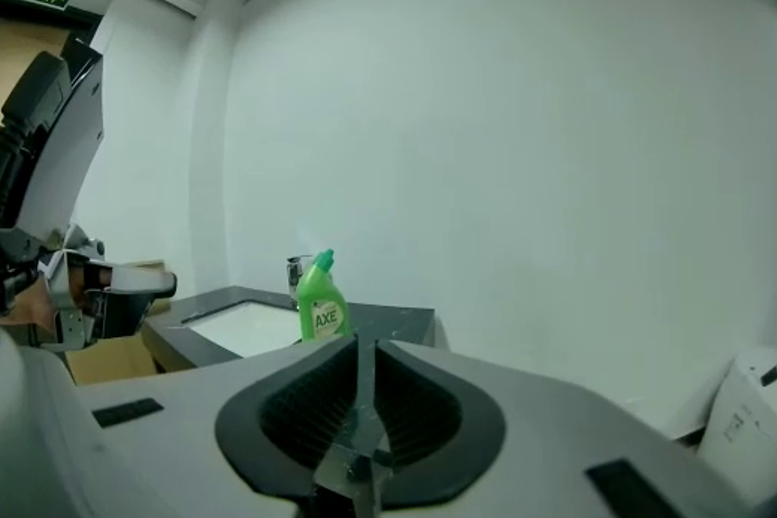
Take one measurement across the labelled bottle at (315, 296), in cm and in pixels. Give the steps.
Real size ≈ 7.0 cm
Endpoints: (298, 299), (341, 292)
Size in pixels = √((341 − 298)² + (299 − 292)²) = 44 px
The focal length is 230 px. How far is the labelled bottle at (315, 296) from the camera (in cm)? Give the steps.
Depth = focal length × real size ÷ size in pixels = 230 × 7.0 ÷ 44 = 36.6 cm
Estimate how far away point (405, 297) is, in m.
0.70
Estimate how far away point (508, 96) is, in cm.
54.3
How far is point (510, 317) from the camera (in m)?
0.57
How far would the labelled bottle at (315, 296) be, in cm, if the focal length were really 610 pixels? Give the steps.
Depth = focal length × real size ÷ size in pixels = 610 × 7.0 ÷ 44 = 97.0 cm
